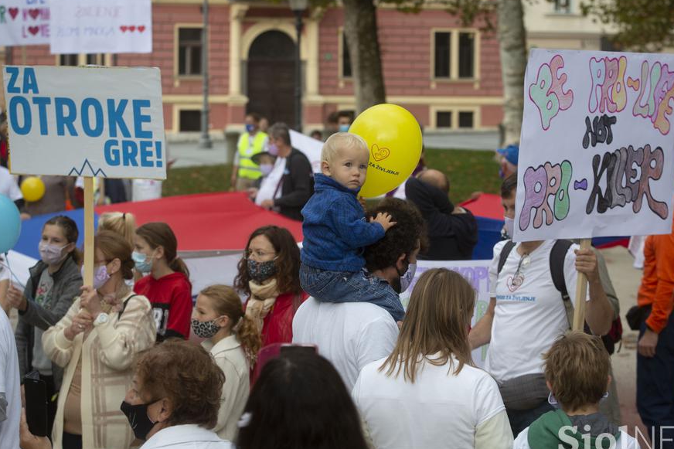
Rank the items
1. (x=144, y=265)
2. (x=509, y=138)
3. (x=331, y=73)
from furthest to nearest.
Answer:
(x=331, y=73) → (x=509, y=138) → (x=144, y=265)

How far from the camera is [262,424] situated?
257 cm

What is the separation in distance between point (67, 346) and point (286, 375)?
276 centimetres

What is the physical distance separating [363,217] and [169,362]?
1.21 metres

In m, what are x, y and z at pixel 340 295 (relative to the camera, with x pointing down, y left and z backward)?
(0.28, -0.01, -4.25)

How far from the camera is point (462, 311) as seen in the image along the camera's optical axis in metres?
3.77

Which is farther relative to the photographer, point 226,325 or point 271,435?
point 226,325

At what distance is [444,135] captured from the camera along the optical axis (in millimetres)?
38572

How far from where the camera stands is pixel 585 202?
4.83 meters

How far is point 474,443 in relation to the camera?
3633mm

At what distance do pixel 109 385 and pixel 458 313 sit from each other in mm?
1972

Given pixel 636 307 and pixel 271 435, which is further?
pixel 636 307

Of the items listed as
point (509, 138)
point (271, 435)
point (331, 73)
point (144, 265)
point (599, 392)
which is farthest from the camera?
point (331, 73)

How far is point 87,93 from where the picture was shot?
5141mm

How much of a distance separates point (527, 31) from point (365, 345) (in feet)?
127

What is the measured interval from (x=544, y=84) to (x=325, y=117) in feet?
115

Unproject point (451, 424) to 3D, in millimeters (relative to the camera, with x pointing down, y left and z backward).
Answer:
(674, -384, -3587)

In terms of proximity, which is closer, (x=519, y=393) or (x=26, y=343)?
(x=519, y=393)

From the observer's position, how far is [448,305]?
3738 mm

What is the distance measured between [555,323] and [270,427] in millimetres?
2661

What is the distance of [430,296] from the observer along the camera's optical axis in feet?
12.3

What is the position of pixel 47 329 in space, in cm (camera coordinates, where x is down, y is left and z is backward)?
(55, 151, -556)

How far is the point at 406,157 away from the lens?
514 cm
